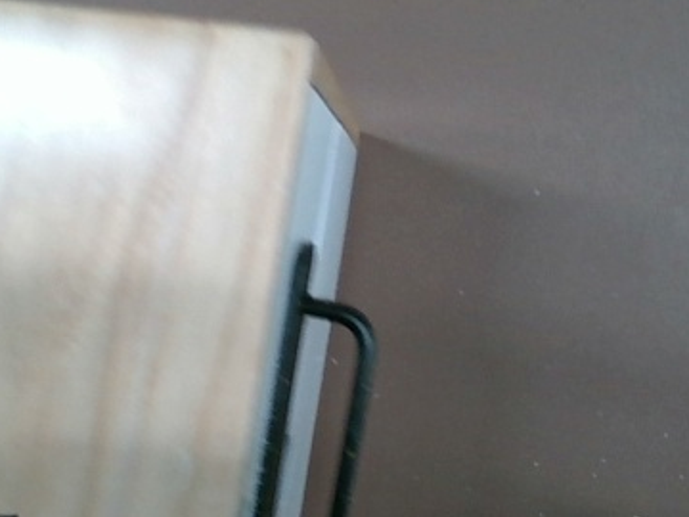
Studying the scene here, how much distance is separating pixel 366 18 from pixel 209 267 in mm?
257

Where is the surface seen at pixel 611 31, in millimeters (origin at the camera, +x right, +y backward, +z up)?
(146, -423, 125)

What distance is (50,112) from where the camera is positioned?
233 millimetres

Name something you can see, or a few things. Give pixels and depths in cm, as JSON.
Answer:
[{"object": "handle", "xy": [339, 489], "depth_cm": 29.0}]

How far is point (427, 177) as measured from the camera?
0.434m

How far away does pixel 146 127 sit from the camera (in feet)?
0.755

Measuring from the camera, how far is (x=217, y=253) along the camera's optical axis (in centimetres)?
22.8

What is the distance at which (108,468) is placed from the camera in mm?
234

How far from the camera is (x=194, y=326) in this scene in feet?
0.754

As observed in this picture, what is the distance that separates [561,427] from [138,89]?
1.024 feet

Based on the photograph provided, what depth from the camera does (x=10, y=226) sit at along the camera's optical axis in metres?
0.235

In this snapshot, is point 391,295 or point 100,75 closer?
point 100,75

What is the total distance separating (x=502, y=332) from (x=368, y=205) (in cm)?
10.6

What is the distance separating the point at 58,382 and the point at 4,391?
0.065 ft

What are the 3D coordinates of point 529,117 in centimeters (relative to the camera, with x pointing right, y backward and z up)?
(10.3, -42.8, 7.9)

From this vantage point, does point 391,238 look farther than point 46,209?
Yes

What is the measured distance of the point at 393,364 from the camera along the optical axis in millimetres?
438

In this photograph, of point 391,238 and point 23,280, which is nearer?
point 23,280
